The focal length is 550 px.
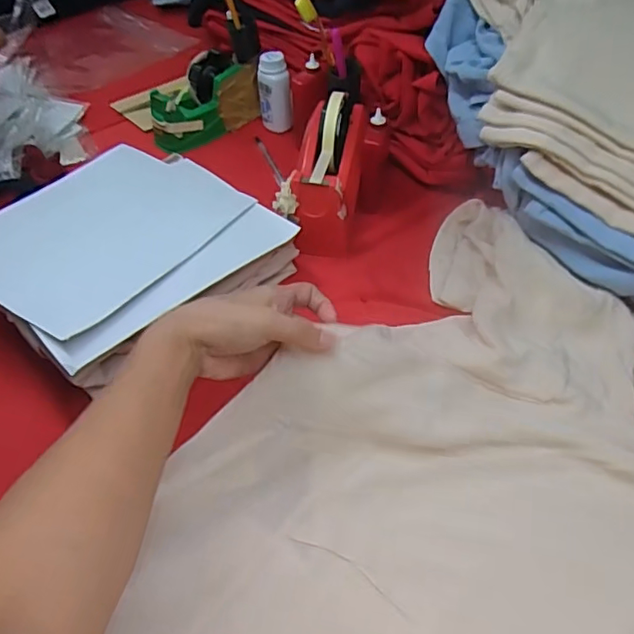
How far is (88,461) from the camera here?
0.29 m

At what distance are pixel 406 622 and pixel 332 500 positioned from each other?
0.317ft

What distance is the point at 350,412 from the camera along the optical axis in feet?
1.43

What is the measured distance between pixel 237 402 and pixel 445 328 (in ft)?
0.73

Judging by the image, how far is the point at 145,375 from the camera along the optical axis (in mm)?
345

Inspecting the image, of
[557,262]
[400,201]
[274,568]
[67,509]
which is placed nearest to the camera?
[67,509]

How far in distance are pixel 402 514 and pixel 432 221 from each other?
35.4 cm

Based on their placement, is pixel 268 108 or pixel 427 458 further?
pixel 268 108

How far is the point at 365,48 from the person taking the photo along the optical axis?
2.202 feet

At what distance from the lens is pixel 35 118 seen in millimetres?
734

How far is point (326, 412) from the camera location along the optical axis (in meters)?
0.43

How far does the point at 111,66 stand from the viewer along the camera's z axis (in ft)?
3.05

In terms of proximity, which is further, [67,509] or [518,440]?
[518,440]

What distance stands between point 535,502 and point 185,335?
29.0 cm

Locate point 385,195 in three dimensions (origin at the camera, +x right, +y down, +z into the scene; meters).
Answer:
(0.086, -0.151, 0.691)

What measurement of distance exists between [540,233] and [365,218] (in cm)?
20.3

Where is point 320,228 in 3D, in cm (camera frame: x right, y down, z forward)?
(0.4, -9.4, 58.7)

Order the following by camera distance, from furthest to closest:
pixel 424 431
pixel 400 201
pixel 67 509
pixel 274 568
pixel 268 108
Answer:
pixel 268 108 > pixel 400 201 > pixel 424 431 > pixel 274 568 > pixel 67 509

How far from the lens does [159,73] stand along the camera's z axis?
2.905 feet

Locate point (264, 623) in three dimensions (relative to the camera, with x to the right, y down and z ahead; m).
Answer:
(-0.037, 0.215, 0.387)

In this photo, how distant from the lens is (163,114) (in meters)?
0.73

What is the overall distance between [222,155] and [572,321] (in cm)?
48.2
